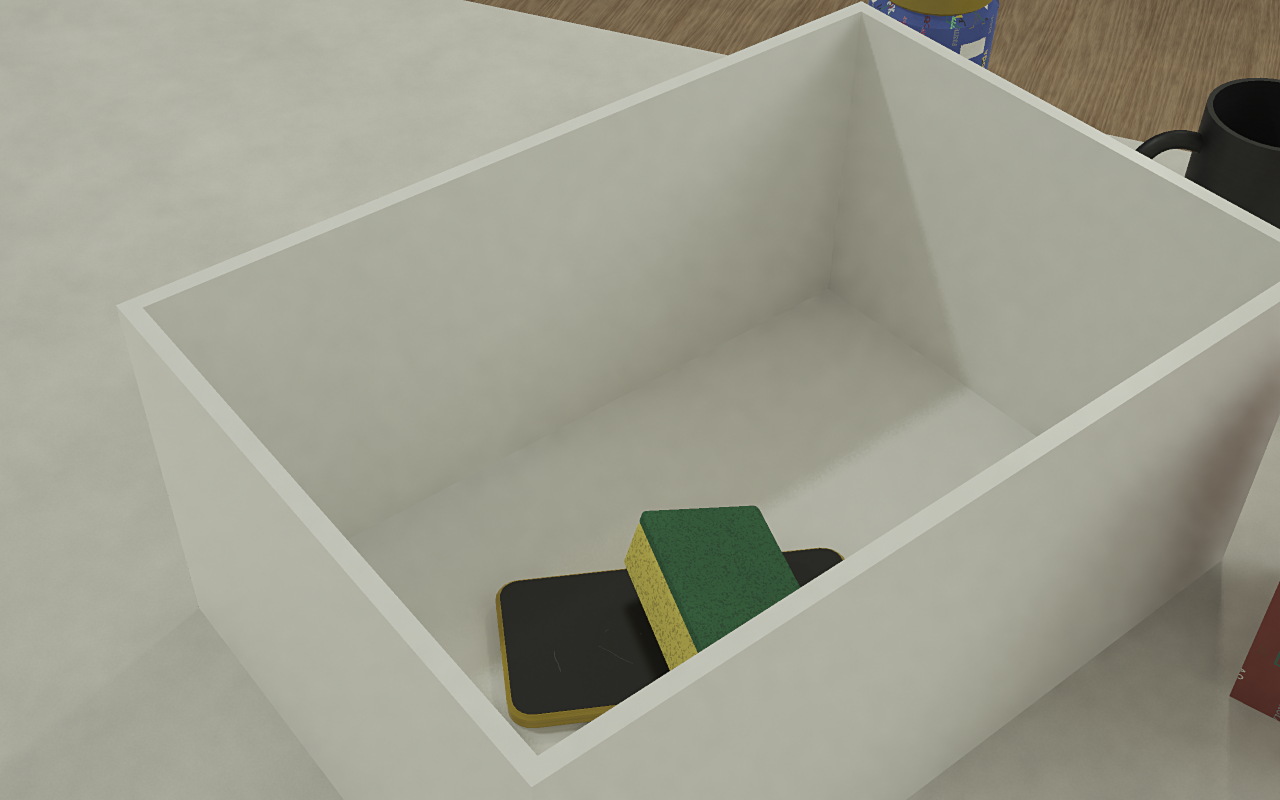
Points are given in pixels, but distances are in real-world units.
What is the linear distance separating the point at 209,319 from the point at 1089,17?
223.8cm

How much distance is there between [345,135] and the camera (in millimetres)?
959

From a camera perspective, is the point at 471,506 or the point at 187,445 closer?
the point at 187,445

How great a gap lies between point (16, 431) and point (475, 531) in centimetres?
24.0

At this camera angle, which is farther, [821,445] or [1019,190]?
[821,445]

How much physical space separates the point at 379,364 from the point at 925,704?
26.5 centimetres

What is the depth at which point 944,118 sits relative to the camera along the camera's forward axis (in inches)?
28.36

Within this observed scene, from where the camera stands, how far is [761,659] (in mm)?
462

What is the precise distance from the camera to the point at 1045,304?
71.9cm

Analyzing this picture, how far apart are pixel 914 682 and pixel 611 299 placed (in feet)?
0.85

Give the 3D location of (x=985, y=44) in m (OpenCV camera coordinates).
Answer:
(0.187, -0.193, 0.839)

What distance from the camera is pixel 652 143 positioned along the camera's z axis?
2.268 ft

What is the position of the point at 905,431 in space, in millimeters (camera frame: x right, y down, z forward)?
(131, 16, 763)

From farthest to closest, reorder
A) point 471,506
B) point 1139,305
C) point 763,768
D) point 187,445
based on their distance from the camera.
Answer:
point 471,506, point 1139,305, point 187,445, point 763,768

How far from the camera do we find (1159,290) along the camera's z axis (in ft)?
2.17

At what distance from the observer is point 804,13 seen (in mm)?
2543

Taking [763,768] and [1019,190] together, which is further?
[1019,190]

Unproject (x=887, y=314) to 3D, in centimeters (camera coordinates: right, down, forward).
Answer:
(13.0, -4.5, 81.5)

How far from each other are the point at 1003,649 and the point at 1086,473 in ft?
0.27

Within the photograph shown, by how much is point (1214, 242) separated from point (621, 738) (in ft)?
1.13

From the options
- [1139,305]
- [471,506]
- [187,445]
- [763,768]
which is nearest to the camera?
[763,768]

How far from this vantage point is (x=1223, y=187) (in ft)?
2.64

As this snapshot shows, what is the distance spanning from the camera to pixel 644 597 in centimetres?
64.7
